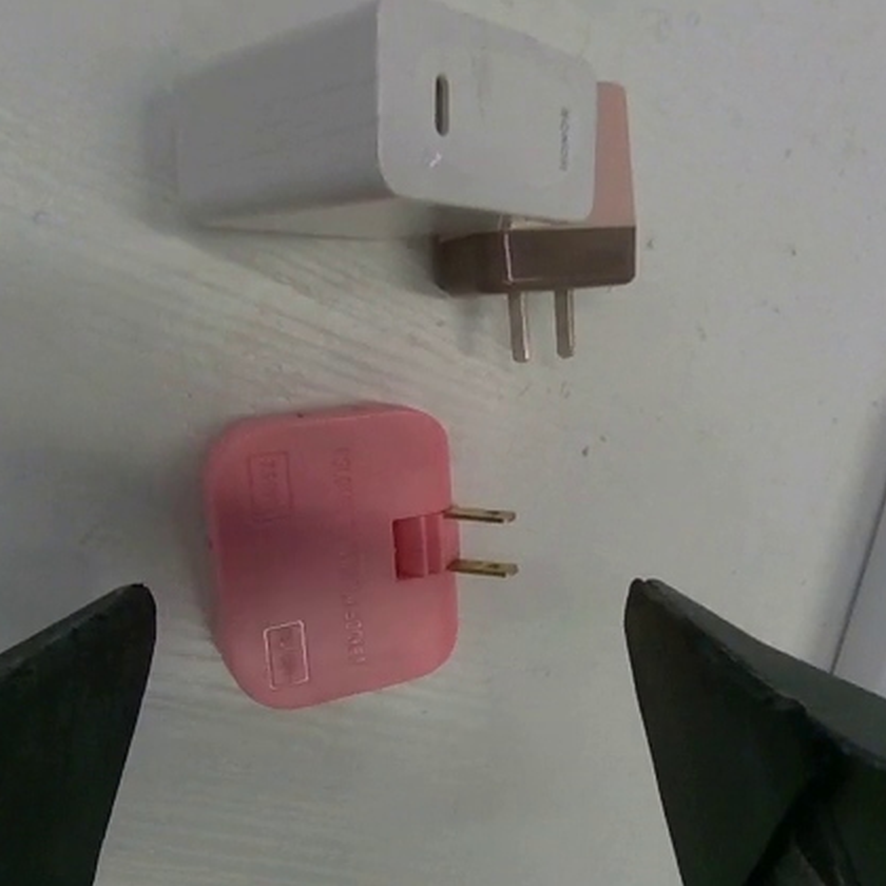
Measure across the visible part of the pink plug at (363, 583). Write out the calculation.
Physical size ≈ 6.4 cm
Endpoints: (344, 410), (376, 689)
Size in pixels = √((376 − 344)² + (689 − 410)²) = 281 px
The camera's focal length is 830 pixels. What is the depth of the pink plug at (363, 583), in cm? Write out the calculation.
Distance from the camera = focal length × physical size ÷ size in pixels = 830 × 6.4 ÷ 281 = 18.9 cm
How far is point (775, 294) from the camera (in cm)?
24.0
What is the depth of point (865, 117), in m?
0.243
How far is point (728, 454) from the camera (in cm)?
24.2
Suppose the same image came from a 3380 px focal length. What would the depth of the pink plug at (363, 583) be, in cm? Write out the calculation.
Distance from the camera = focal length × physical size ÷ size in pixels = 3380 × 6.4 ÷ 281 = 77.0 cm
